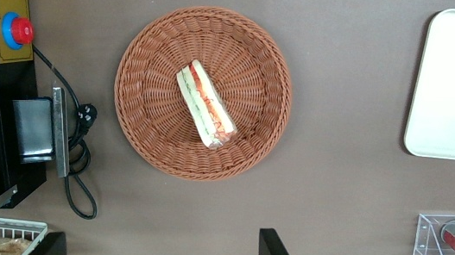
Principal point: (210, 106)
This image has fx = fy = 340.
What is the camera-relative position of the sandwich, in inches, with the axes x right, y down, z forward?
-0.3, -0.1, 21.6
